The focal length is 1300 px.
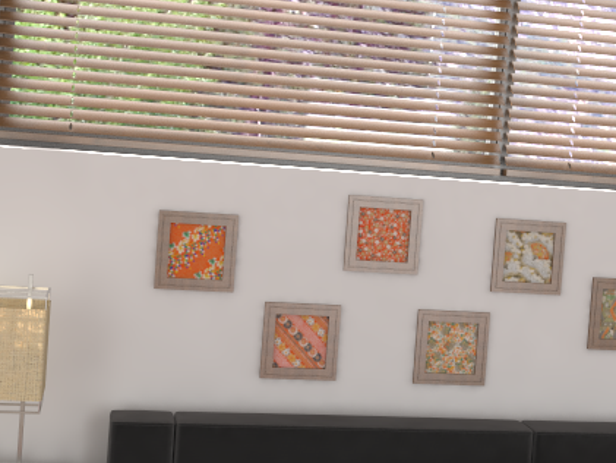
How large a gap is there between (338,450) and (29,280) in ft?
2.82

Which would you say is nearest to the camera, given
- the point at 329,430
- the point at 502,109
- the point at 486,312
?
the point at 329,430

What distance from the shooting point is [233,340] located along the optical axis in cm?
341

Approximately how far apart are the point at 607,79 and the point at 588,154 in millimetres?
246

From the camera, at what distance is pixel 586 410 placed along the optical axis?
3.57 metres

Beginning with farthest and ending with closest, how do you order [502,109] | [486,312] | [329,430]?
[502,109]
[486,312]
[329,430]

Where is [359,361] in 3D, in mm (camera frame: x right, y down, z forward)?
(138, 344, 3462)

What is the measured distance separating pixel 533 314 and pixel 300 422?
72cm

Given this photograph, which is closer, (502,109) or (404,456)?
(404,456)

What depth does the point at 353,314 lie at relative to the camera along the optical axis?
11.3ft

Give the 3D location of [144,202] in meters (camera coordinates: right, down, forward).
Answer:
(-0.41, -0.07, 3.35)

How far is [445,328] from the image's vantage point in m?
3.49

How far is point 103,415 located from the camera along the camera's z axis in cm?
338

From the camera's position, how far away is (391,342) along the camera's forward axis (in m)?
3.47

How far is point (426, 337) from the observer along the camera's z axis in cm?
348

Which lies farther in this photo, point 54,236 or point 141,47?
point 141,47

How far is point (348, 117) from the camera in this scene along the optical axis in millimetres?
3752

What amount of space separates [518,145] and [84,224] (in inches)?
50.5

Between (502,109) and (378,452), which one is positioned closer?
(378,452)

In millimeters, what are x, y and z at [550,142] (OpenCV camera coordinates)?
(716, -261, 3776)

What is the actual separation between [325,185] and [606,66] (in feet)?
3.22

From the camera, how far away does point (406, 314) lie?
347 centimetres

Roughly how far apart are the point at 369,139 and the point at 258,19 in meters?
0.46
